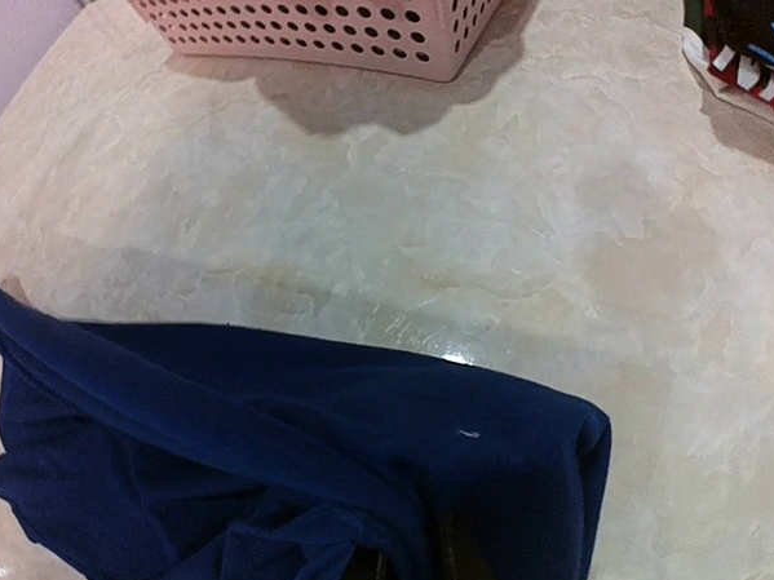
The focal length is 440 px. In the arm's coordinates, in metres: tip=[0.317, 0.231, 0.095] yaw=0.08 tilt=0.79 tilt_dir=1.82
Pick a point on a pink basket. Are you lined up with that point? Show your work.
Pink basket: pixel (410, 38)
Going straight down, the gripper lands at: (450, 501)
Error right in the picture ≈ -0.005 m
Error up in the picture ≈ 0.233 m
Picture right, in the arm's axes = (cos(yaw), sin(yaw)) = (cos(0.08), sin(0.08)) = (0.997, 0.080)
Picture up, in the arm's axes = (-sin(yaw), cos(yaw)) = (-0.080, 0.997)
Move = error right * picture right + error up * picture up = -0.005 * (0.997, 0.080) + 0.233 * (-0.080, 0.997) = (-0.024, 0.232) m
New position = tip + move = (0.317, 0.231) + (-0.024, 0.232) = (0.293, 0.463) m
Length of the move = sqrt((-0.024)^2 + 0.232^2) = 0.233 m
Lined up (within 0.02 m)? 0.233 >= 0.02, so no
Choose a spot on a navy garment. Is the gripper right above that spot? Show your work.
Navy garment: pixel (171, 517)
Going straight down, the gripper lands at: (450, 501)
Error right in the picture ≈ -0.137 m
Error up in the picture ≈ -0.016 m
Picture right, in the arm's axes = (cos(yaw), sin(yaw)) = (cos(0.08), sin(0.08)) = (0.997, 0.080)
Picture up, in the arm's axes = (-sin(yaw), cos(yaw)) = (-0.080, 0.997)
Move = error right * picture right + error up * picture up = -0.137 * (0.997, 0.080) + (-0.016) * (-0.080, 0.997) = (-0.135, -0.027) m
New position = tip + move = (0.317, 0.231) + (-0.135, -0.027) = (0.182, 0.204) m
Length of the move = sqrt((-0.135)^2 + (-0.027)^2) = 0.138 m
Lined up (within 0.02 m)? 0.138 >= 0.02, so no
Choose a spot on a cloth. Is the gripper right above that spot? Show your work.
Cloth: pixel (753, 51)
Going straight down, the gripper lands at: (450, 501)
Error right in the picture ≈ 0.169 m
Error up in the picture ≈ 0.180 m
Picture right, in the arm's axes = (cos(yaw), sin(yaw)) = (cos(0.08), sin(0.08)) = (0.997, 0.080)
Picture up, in the arm's axes = (-sin(yaw), cos(yaw)) = (-0.080, 0.997)
Move = error right * picture right + error up * picture up = 0.169 * (0.997, 0.080) + 0.180 * (-0.080, 0.997) = (0.154, 0.193) m
New position = tip + move = (0.317, 0.231) + (0.154, 0.193) = (0.471, 0.424) m
Length of the move = sqrt(0.154^2 + 0.193^2) = 0.247 m
Lined up (within 0.02 m)? 0.247 >= 0.02, so no
